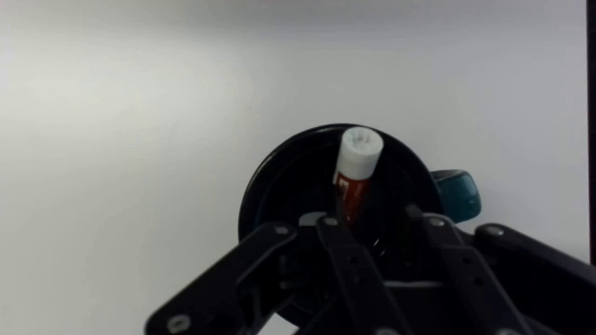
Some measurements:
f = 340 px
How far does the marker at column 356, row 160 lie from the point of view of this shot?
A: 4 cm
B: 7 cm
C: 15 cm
C: 15 cm
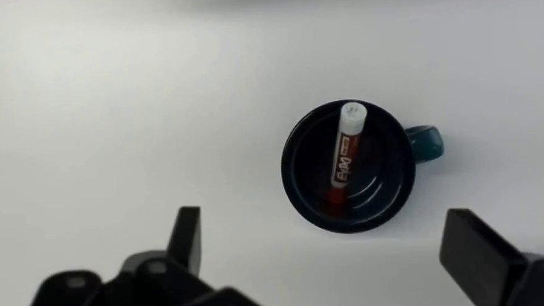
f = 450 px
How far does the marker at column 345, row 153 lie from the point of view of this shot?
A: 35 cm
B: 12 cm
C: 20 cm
A: 35 cm
